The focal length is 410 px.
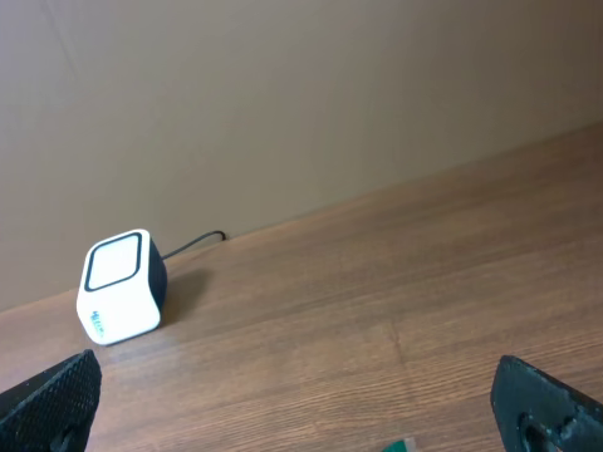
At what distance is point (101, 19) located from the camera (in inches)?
19.61

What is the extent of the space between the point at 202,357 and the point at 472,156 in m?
0.47

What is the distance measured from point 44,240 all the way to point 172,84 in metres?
0.32

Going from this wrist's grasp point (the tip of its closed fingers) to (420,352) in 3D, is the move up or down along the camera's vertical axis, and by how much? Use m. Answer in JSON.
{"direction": "down", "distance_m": 0.067}

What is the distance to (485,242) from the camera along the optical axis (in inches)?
16.95

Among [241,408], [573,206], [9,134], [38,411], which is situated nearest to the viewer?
[38,411]

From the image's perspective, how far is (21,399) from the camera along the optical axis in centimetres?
6.9

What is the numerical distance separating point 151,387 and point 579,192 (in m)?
0.50

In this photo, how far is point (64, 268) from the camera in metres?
0.65

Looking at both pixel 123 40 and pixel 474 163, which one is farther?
pixel 474 163

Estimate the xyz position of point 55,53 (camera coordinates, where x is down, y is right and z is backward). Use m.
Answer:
(-0.221, -0.314, -0.511)

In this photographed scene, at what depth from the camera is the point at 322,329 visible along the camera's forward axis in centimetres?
38.9

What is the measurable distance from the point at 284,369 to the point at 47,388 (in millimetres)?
302

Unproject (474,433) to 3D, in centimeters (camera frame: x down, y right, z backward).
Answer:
(13.2, 11.0, -25.8)

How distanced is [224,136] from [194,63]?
10.2 cm

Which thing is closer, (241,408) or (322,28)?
(241,408)

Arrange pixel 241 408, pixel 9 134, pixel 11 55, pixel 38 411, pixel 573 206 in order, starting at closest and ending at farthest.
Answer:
pixel 38 411
pixel 241 408
pixel 573 206
pixel 11 55
pixel 9 134

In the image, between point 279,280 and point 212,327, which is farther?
point 279,280

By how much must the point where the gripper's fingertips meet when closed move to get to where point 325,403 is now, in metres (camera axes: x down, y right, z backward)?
(0.102, 0.020, -0.218)

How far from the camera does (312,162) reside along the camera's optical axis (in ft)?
1.97

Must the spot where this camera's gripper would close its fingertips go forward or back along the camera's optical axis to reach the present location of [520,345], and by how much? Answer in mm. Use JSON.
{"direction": "forward", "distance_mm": 210}

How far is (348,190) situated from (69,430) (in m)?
0.56

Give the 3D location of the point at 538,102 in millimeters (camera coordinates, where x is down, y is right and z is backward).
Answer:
(-178, 340, -583)

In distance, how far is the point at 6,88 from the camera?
1.720 ft

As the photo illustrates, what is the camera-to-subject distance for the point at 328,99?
56.1 cm

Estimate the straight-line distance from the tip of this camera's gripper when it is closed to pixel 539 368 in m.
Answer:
0.26

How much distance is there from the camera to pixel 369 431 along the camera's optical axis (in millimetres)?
281
